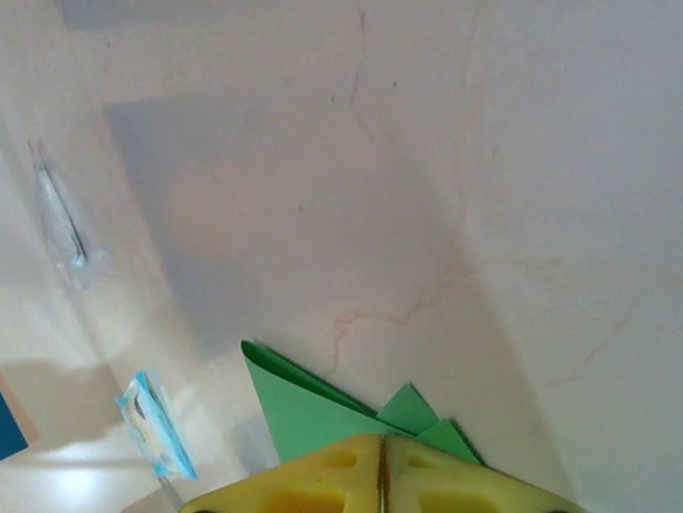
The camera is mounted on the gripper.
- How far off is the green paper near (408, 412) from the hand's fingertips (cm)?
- 1.1cm
